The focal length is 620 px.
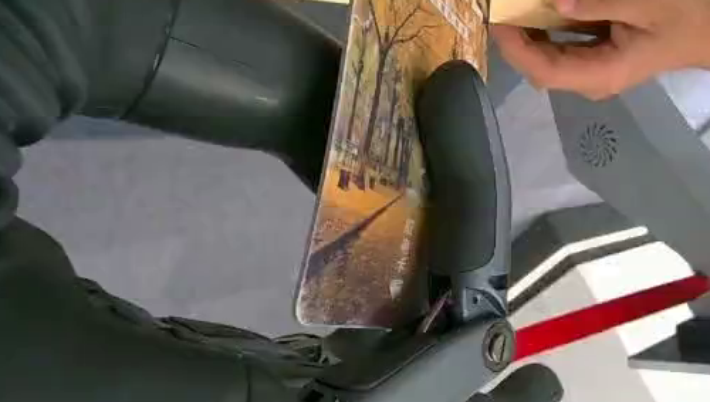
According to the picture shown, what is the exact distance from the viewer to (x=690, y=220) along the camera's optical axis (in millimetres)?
1034

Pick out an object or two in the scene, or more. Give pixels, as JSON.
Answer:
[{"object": "picture-printed card", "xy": [392, 91]}]

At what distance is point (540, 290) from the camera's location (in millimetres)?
2984

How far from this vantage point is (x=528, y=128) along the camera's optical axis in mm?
2012

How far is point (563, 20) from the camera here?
1.071 feet

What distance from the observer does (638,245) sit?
299.3 centimetres

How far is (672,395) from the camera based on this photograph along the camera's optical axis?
8.854 feet

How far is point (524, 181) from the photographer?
2.431 m

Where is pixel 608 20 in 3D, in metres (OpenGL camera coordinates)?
(0.144, 0.103, -0.328)

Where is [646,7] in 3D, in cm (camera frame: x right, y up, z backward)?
(15.7, 10.4, -30.7)

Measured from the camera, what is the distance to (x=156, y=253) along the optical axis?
1.813 meters
